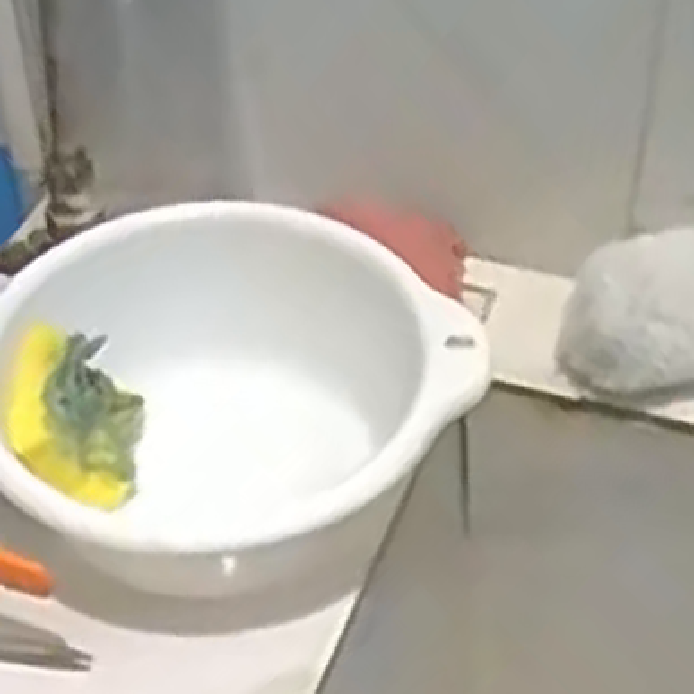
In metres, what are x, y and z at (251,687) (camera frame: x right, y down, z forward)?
(-0.039, 0.138, 0.576)

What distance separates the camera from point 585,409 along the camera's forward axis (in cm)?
70.8

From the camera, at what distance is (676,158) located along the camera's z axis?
0.683m

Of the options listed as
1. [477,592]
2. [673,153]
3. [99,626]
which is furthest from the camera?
[477,592]

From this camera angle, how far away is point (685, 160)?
2.235 ft

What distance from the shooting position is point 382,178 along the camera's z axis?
74.2cm

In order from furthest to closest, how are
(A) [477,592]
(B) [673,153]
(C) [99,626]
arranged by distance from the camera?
(A) [477,592]
(B) [673,153]
(C) [99,626]

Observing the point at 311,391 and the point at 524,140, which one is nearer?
the point at 311,391

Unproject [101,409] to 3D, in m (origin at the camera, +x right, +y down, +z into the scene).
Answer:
(-0.115, 0.029, 0.663)

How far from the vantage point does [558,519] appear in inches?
29.85

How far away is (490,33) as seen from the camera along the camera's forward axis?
2.301ft

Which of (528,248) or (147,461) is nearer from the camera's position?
(147,461)

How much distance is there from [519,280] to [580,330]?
0.078m

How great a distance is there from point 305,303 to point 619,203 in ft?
0.558

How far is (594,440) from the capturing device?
0.718 m

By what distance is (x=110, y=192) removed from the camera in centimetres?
72.7

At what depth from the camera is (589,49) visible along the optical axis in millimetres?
694

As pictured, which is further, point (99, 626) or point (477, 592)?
point (477, 592)

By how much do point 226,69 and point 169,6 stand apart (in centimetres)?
5.0

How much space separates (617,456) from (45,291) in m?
0.289

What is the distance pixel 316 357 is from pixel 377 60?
165mm

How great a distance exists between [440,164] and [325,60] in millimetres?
78

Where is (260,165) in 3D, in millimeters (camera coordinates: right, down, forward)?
(-45, -94, 744)
